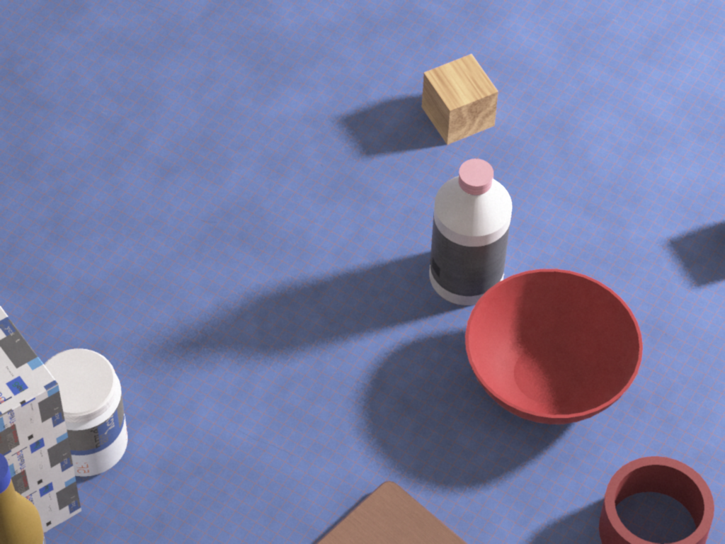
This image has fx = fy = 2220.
Seen from the camera, the surface at (143, 143) lies at a depth of 7.0 feet.
The surface at (238, 14) sits deeper in the scene than the jar at pixel (90, 409), by 1.3 feet.
The estimated depth of the bowl at pixel (553, 346) from the camera is 6.6 feet.
The estimated depth of the block at pixel (459, 99) from the camera is 6.9 feet.
The distance separating the bowl at pixel (553, 346) and the block at pixel (459, 99) is roughly 0.9 feet.
The surface at (615, 513) has a depth from the camera of 6.1 feet.
The straight-line distance between the surface at (390, 485) and the jar at pixel (90, 409) is 0.9 feet.
In this image, the depth of the surface at (61, 281) is roughly 6.7 feet.
